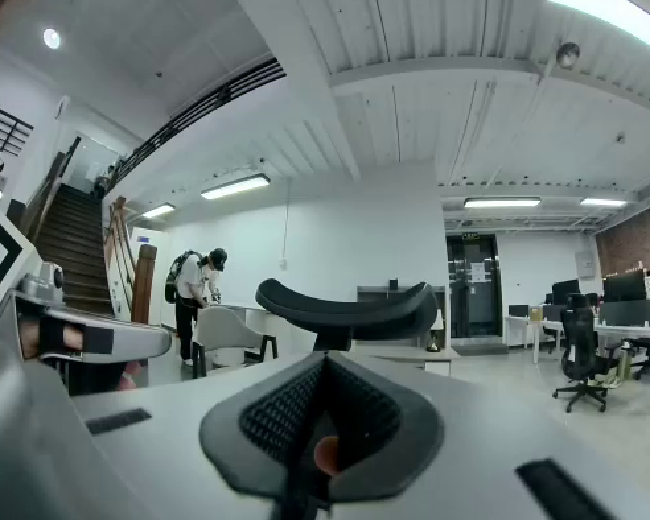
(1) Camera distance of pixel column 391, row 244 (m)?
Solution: Approx. 2.11 m.
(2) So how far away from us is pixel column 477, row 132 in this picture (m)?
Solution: Approx. 1.61 m.
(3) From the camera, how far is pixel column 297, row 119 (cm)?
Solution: Approx. 152 cm.
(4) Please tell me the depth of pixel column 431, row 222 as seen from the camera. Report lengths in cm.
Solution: Approx. 200 cm.
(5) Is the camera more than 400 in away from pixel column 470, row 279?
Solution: No.
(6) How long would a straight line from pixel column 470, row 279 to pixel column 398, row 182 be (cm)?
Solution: Approx. 332 cm.
